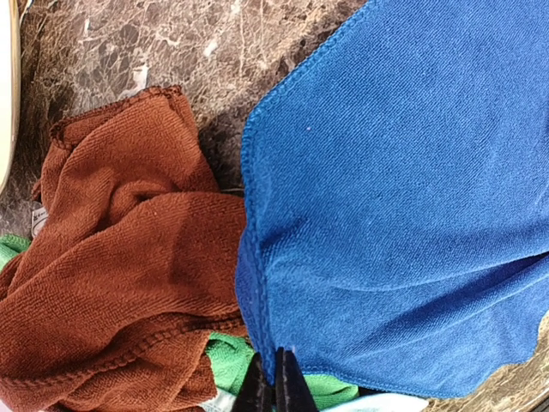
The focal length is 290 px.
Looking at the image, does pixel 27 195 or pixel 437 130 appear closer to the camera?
pixel 437 130

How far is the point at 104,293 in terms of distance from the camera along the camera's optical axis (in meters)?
0.099

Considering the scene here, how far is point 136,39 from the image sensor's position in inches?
5.02

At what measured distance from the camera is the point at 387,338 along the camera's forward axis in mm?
152

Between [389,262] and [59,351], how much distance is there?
0.508 feet

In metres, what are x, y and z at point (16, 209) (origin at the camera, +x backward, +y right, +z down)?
(-0.176, -0.200, 0.002)

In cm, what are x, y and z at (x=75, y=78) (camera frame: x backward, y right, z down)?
(-13.8, -11.3, -7.6)

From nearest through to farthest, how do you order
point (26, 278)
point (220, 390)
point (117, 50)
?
point (26, 278)
point (117, 50)
point (220, 390)

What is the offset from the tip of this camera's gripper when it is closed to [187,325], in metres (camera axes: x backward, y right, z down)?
(-0.023, -0.036, -0.004)

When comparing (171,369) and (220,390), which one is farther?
(220,390)

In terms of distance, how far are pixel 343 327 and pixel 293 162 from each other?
0.097 m

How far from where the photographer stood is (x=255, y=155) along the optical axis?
0.126m

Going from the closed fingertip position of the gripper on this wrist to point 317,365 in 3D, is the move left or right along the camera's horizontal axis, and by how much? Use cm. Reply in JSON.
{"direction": "right", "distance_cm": 2.9}

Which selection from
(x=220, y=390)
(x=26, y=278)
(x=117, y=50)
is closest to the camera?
(x=26, y=278)

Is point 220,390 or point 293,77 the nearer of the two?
point 293,77

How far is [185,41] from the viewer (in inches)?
4.96

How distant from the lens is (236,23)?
0.121 m

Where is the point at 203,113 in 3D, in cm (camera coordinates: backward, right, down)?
(-13.7, -3.1, -4.5)

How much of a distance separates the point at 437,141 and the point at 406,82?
0.104ft

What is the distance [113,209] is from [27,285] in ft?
0.176

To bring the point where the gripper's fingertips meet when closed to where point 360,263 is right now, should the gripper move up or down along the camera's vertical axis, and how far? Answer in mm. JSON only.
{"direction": "up", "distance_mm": 27}

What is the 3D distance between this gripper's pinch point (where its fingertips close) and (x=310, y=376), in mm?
96

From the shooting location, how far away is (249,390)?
2.64 inches

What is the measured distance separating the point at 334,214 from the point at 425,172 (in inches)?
1.98

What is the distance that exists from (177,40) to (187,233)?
94 millimetres

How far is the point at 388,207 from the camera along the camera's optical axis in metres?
0.135

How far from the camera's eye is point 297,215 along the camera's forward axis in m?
0.135
